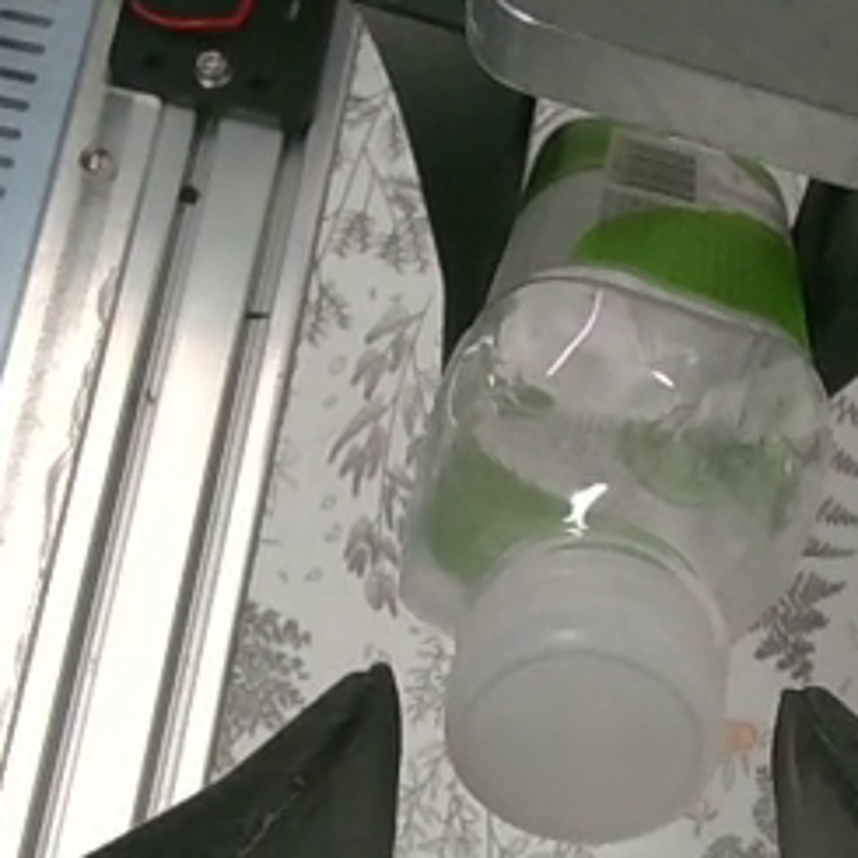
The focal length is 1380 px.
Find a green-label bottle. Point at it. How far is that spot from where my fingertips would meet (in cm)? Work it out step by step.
Where the fingertips would meet: pixel (586, 714), depth ≈ 14.9 cm
Green-label bottle: pixel (611, 404), depth ≈ 18.2 cm
Ahead = object depth - fingertip depth = 18.2 - 14.9 = 3.3 cm
Right of the fingertips ≈ 0.3 cm
Down from the fingertips ≈ -3.7 cm
Straight-line distance = √(ahead² + right² + down²) = √(3.3² + 0.3² + (-3.7)²) = 5.0 cm
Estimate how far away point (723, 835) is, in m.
0.452
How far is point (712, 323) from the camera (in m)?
0.191
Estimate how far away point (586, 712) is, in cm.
15.4
